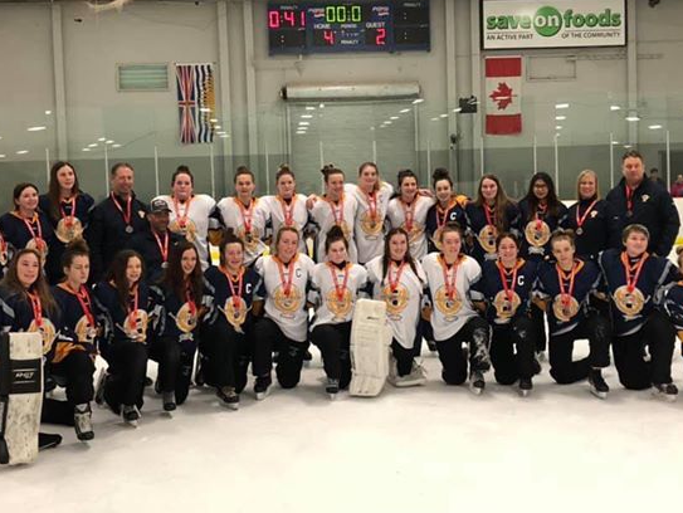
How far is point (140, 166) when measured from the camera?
430 inches

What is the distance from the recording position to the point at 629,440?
3.53 m

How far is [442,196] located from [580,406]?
5.40ft

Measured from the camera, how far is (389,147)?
11.0 metres

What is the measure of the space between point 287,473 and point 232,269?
4.83ft

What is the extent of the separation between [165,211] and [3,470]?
1.65 meters

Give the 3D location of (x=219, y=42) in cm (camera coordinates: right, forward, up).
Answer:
(-189, 1345, 332)

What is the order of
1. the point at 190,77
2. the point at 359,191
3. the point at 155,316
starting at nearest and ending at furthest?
the point at 155,316 < the point at 359,191 < the point at 190,77

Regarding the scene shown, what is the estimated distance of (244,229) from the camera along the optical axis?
519 cm

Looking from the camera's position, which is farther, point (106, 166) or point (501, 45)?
point (501, 45)

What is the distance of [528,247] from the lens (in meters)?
5.12

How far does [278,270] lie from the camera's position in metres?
4.59

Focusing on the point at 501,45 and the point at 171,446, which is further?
the point at 501,45

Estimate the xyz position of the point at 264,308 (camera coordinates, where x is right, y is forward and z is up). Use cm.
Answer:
(-40, 456, -27)

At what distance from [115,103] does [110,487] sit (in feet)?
36.9

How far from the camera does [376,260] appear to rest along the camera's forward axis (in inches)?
185

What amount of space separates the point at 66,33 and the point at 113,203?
978 centimetres

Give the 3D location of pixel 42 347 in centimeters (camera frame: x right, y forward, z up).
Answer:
(-118, 345, -36)

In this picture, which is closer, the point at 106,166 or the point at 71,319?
the point at 71,319

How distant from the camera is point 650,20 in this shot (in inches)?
542

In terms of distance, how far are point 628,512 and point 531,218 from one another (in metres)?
2.61

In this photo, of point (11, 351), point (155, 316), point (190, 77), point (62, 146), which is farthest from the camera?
point (190, 77)

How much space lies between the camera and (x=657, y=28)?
13802 millimetres
